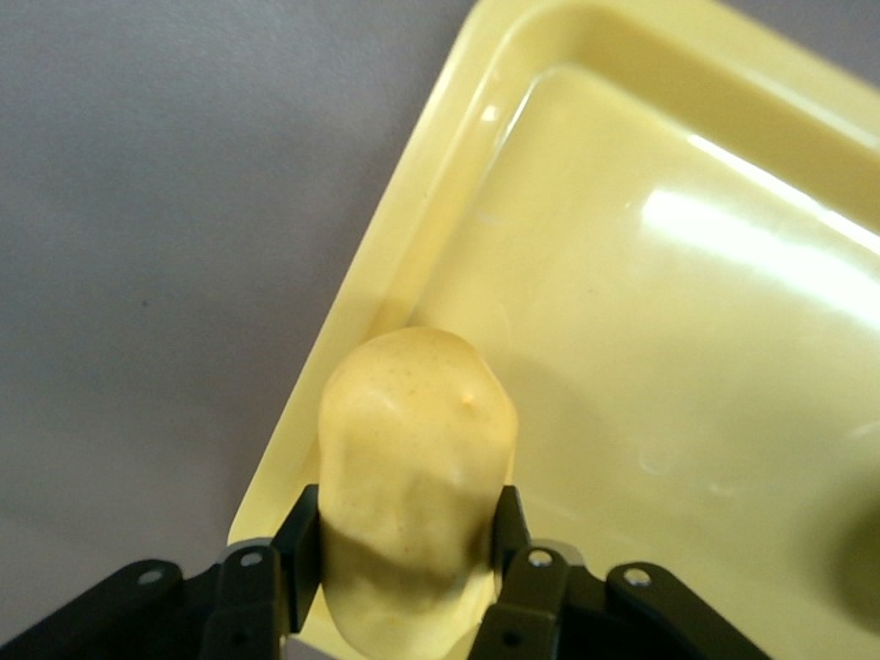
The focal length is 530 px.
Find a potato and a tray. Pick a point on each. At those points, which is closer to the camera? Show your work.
Potato: at (417, 420), depth ≈ 13.7 cm
Tray: at (630, 198), depth ≈ 18.8 cm
Depths: 13.7 < 18.8
Closer to the camera: potato
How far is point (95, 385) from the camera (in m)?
0.240
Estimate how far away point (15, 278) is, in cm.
23.2
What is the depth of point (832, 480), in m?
0.204
